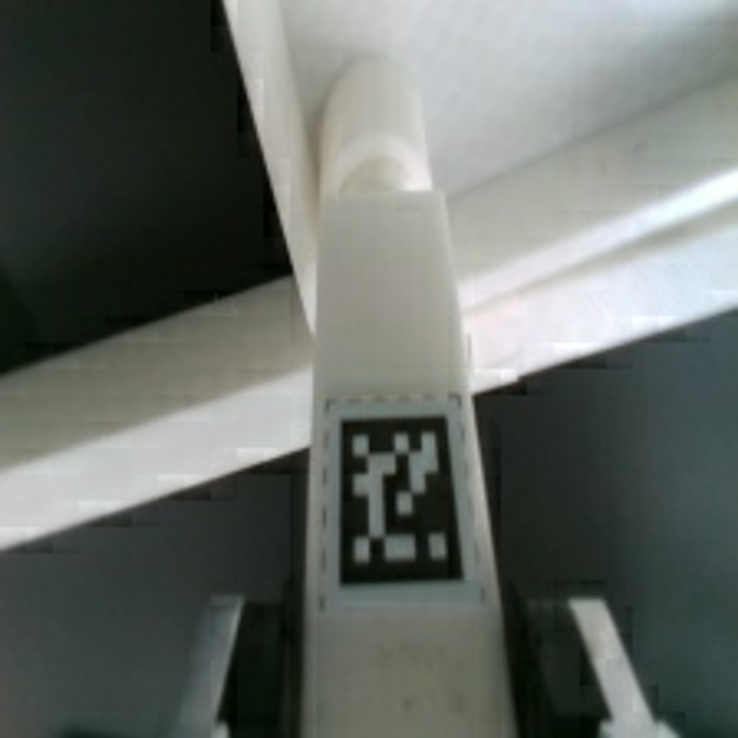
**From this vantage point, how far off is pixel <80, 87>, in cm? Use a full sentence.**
Pixel <80, 87> sits 15.4 centimeters from the camera.

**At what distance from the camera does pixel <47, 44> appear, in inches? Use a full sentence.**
In this image, the depth of pixel <47, 44> is roughly 5.8 inches.

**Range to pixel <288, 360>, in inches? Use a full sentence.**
Pixel <288, 360> is at a depth of 6.6 inches.

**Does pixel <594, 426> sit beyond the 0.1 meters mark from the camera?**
yes

